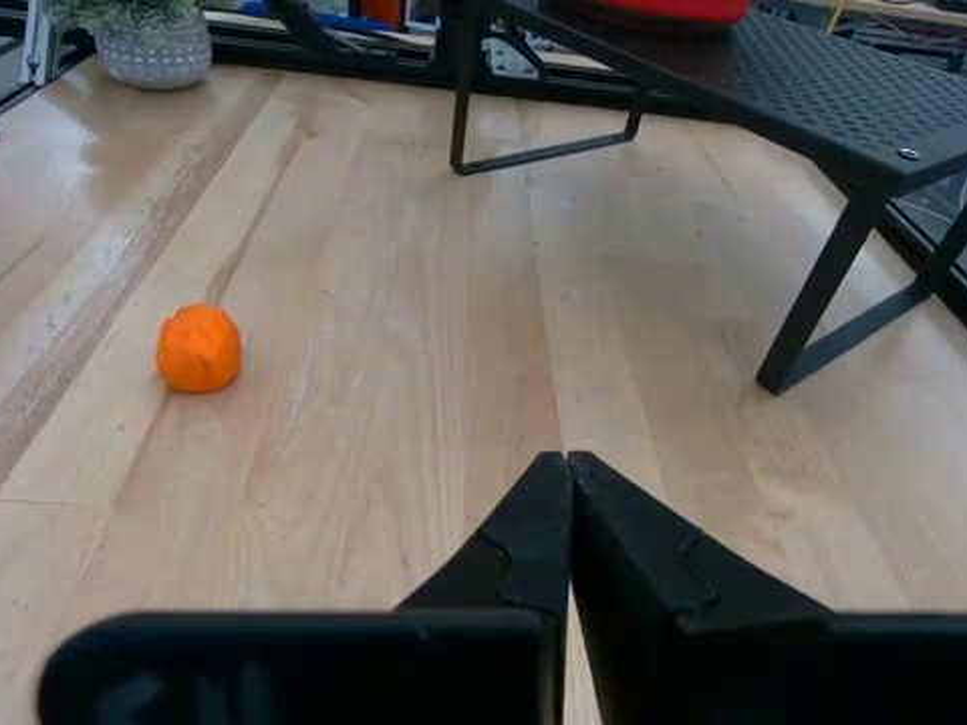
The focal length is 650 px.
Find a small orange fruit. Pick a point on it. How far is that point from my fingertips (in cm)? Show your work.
Where the fingertips would meet: pixel (561, 478), depth ≈ 10.9 cm
Small orange fruit: pixel (198, 351), depth ≈ 29.8 cm
Forward = object depth - fingertip depth = 29.8 - 10.9 = 18.9 cm
Right of the fingertips ≈ -14.8 cm
Down from the fingertips ≈ -2.6 cm
Total distance = sqrt(forward^2 + right^2 + down^2) = sqrt(18.9^2 + (-14.8)^2 + (-2.6)^2) = 24.1 cm
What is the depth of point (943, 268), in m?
0.46
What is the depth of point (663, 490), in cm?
30.2
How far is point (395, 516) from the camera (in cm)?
27.3
